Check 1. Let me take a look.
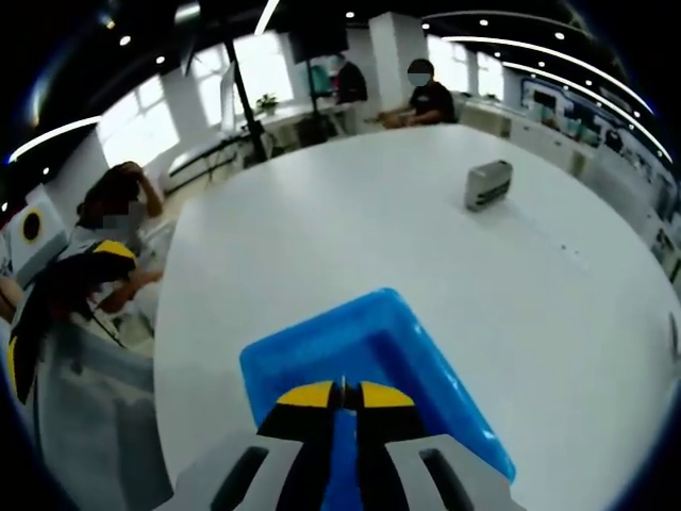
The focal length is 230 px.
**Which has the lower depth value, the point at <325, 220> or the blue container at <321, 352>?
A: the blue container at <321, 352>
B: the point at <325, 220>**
A

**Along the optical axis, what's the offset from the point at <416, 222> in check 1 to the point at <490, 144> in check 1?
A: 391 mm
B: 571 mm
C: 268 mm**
C

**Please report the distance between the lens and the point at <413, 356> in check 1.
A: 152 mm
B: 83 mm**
A

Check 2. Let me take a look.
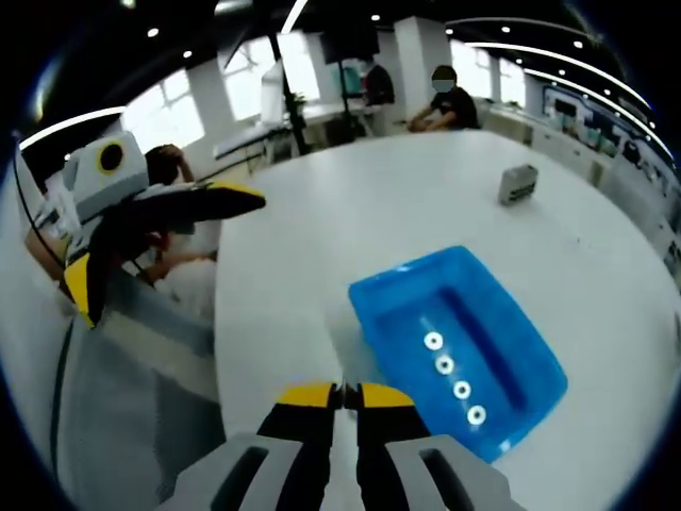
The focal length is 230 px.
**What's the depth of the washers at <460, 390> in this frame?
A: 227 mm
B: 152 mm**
B

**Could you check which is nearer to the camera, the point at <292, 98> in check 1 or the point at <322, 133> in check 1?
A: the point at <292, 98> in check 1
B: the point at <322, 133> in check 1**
B

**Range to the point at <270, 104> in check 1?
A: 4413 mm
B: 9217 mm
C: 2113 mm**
C

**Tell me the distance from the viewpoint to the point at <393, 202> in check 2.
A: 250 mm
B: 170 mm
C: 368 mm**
C

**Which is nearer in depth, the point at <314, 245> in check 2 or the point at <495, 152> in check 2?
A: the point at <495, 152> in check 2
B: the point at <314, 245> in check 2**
B

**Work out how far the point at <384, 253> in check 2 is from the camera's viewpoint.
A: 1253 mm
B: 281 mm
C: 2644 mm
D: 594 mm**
B

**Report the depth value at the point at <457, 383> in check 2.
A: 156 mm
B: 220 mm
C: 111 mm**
A

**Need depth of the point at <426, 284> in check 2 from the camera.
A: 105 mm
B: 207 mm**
B

